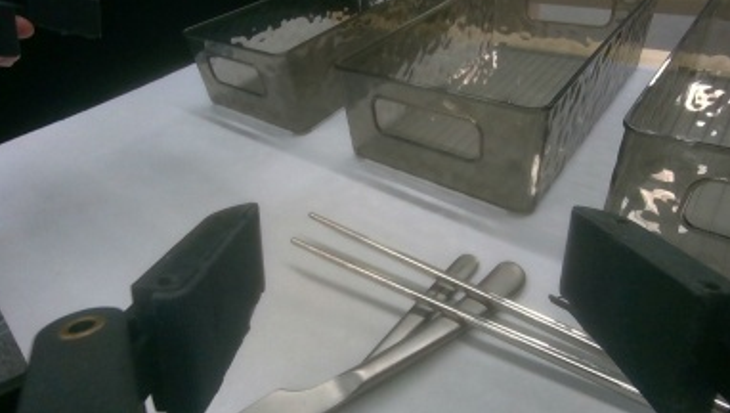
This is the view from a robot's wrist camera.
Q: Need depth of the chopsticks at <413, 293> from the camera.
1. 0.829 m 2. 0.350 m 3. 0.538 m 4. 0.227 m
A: 4. 0.227 m
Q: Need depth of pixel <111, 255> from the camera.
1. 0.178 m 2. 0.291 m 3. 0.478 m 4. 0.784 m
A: 2. 0.291 m
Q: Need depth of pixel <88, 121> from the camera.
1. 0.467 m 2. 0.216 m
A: 1. 0.467 m
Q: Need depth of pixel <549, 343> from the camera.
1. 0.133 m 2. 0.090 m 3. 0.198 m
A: 3. 0.198 m
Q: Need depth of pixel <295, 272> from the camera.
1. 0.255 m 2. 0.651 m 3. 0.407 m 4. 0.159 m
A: 1. 0.255 m
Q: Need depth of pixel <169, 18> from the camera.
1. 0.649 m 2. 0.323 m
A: 1. 0.649 m
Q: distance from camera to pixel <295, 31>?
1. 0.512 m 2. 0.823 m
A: 1. 0.512 m
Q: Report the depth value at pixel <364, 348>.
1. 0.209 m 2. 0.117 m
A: 1. 0.209 m
